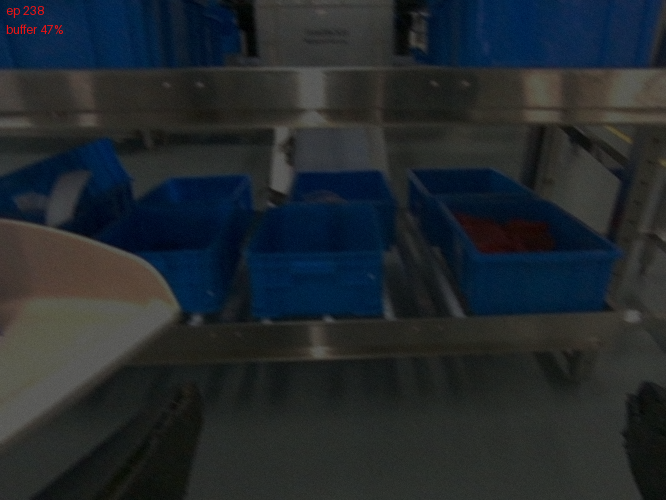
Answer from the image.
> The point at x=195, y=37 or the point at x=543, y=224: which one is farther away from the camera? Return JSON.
{"estimate": "point at x=543, y=224"}
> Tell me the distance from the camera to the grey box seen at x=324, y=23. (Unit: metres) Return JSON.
{"estimate_m": 1.51}
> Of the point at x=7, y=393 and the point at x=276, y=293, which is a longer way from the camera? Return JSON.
{"estimate": "point at x=276, y=293"}
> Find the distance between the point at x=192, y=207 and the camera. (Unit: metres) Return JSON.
{"estimate_m": 1.59}
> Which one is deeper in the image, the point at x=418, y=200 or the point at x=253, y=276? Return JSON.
{"estimate": "point at x=418, y=200"}
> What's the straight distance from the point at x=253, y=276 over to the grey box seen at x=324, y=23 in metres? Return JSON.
{"estimate_m": 0.78}
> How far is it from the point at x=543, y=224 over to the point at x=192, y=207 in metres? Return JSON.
{"estimate_m": 1.05}
